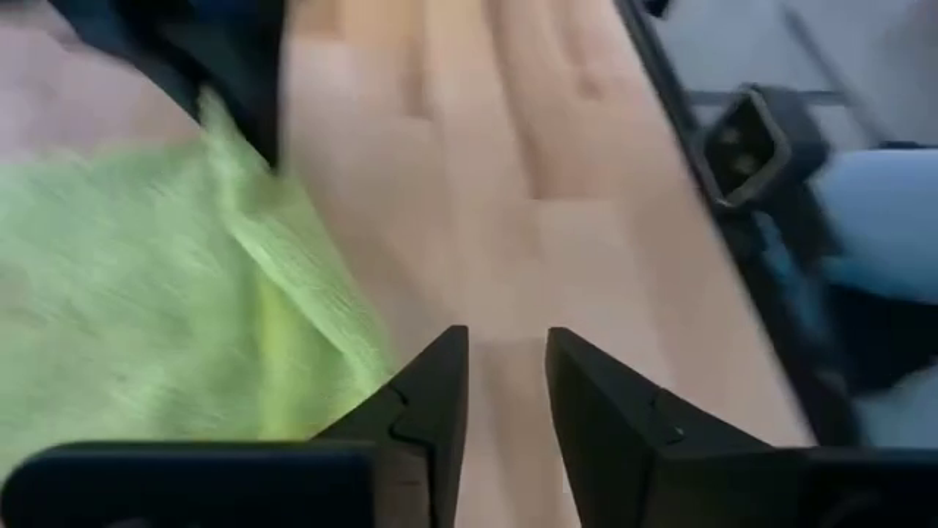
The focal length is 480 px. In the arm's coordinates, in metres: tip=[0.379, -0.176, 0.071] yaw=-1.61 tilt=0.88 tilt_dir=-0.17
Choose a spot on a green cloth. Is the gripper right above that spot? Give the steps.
Green cloth: pixel (191, 332)
Where the gripper would land: (468, 422)
Error right in the picture ≈ -0.104 m
Error up in the picture ≈ 0.028 m
Picture right, in the arm's axes = (cos(yaw), sin(yaw)) = (cos(-1.61), sin(-1.61)) = (-0.039, -0.999)
Picture up, in the arm's axes = (-sin(yaw), cos(yaw)) = (0.999, -0.039)
Move = error right × picture right + error up × picture up = -0.104 × (-0.039, -0.999) + 0.028 × (0.999, -0.039) = (0.032, 0.103) m
Goal = tip + move = (0.379, -0.176) + (0.032, 0.103) = (0.411, -0.073) m
Distance to move = √(0.032² + 0.103²) = 0.108 m
Lined up (within 0.02 m)? 0.108 ≥ 0.02, so no
